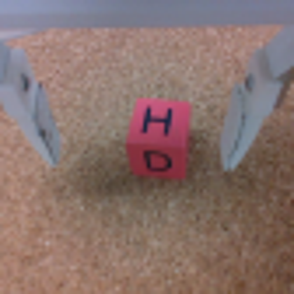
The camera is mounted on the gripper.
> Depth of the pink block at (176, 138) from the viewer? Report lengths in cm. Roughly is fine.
Maybe 20 centimeters.
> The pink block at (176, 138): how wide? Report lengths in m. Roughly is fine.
Something like 0.03 meters.
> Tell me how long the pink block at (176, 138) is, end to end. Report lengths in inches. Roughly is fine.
Roughly 2 inches.
